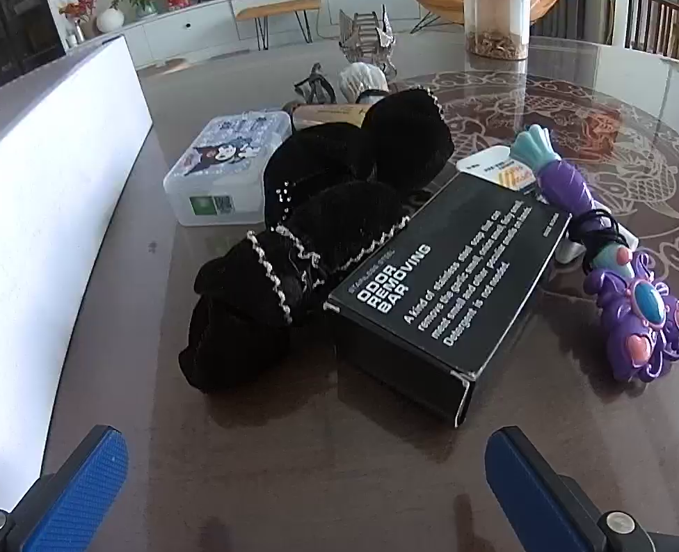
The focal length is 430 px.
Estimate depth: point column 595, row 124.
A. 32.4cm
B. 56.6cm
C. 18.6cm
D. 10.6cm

A.

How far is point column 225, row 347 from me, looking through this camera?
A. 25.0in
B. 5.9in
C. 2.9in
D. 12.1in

B.

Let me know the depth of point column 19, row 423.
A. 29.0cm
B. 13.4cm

B.

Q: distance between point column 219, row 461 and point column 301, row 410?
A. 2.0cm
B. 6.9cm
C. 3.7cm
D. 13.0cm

C.

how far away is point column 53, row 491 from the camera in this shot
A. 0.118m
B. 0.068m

B.

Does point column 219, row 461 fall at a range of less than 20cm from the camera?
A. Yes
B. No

A.

